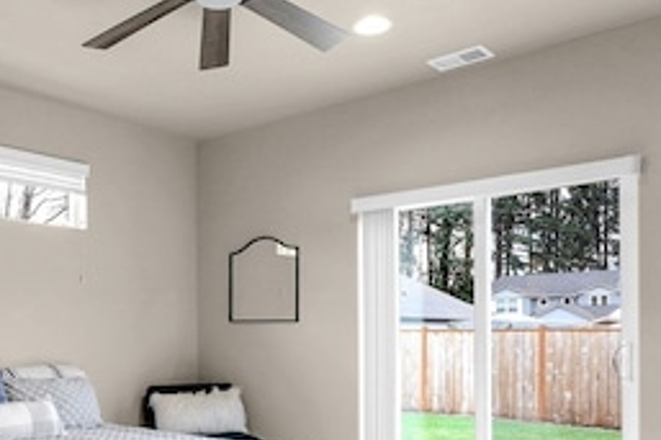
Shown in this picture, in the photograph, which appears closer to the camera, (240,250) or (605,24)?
(605,24)

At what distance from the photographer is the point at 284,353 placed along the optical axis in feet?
16.8

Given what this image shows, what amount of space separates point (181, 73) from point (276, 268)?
1594 mm

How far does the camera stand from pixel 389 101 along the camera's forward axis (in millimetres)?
4924

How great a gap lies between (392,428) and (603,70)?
234 cm

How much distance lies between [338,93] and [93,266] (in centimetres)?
195

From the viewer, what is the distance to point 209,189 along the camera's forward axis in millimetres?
5688

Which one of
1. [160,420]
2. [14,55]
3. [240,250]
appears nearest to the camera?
[14,55]

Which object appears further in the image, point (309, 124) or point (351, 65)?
point (309, 124)

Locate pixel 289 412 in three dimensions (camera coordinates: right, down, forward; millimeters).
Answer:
(-295, 1369, 5037)

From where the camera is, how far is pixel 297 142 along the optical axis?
529 cm

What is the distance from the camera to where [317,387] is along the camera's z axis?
4.95 meters

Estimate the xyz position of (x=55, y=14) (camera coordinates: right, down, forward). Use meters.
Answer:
(-1.30, -0.96, 3.42)

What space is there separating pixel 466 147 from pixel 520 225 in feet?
1.80

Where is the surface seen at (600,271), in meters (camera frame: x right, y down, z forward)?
(1.37, 0.31, 4.20)

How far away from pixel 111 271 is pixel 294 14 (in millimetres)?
2607

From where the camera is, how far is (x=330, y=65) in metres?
4.38

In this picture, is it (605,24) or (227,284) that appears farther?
(227,284)

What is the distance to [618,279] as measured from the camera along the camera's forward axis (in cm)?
413

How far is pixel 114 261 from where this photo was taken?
4924mm

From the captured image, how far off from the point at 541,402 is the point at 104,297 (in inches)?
111

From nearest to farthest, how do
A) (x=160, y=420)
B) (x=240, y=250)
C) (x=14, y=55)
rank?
(x=14, y=55), (x=160, y=420), (x=240, y=250)

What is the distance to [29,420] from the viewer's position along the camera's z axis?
11.4 ft
